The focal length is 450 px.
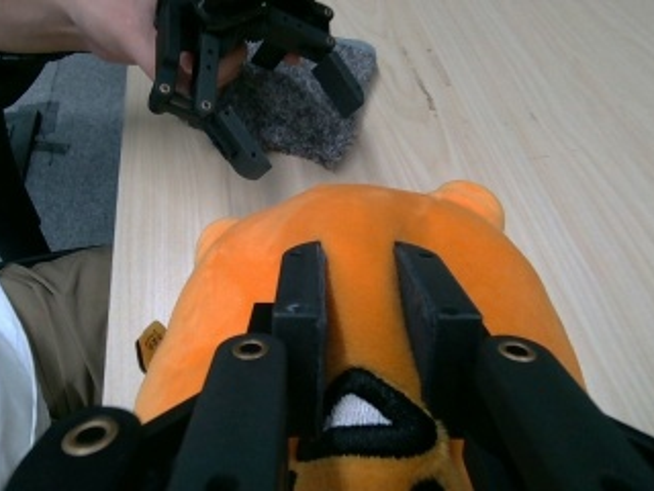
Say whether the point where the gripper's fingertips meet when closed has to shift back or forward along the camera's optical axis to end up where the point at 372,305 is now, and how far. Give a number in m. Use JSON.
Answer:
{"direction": "back", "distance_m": 0.020}

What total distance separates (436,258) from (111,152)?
1333mm

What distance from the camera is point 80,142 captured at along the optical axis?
125.6 centimetres

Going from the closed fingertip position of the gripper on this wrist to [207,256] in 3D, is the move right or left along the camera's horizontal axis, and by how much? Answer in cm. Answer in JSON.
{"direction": "left", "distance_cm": 4.3}

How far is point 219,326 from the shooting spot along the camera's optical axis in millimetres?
98

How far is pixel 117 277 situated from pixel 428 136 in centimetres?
25.9

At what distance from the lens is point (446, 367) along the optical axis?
7.6 centimetres

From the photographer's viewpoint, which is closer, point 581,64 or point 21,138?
point 581,64

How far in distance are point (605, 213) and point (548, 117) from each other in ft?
0.335

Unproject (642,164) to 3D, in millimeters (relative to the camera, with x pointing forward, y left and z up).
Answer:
(353, -247, 63)

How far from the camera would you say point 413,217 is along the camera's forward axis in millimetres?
132

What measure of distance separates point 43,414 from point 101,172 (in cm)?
102.2

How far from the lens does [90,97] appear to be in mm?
1360

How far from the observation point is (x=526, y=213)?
1.064ft

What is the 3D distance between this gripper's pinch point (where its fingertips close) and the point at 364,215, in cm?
2.1

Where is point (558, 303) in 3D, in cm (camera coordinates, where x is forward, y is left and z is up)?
(28.6, -14.7, -3.7)

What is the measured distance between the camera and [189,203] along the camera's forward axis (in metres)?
0.323

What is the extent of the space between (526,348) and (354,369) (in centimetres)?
3.0

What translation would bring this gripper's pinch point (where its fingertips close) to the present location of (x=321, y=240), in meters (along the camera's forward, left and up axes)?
(0.002, 0.007, 0.008)

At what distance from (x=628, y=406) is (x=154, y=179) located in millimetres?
342

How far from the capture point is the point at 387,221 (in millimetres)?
126

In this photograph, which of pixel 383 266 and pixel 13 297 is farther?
pixel 13 297

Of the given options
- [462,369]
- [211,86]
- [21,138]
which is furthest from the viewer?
[21,138]

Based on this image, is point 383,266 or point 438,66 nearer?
point 383,266

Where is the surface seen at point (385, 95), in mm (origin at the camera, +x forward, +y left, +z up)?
(392, -51, 132)

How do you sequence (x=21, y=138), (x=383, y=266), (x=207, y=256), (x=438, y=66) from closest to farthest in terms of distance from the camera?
(x=383, y=266)
(x=207, y=256)
(x=438, y=66)
(x=21, y=138)

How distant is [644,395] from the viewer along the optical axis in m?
0.255
